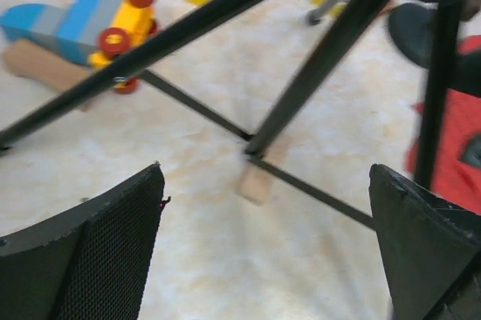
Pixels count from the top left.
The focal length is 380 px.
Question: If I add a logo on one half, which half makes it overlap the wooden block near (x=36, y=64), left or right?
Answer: Left

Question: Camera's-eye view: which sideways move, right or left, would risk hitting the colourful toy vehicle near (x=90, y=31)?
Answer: Left

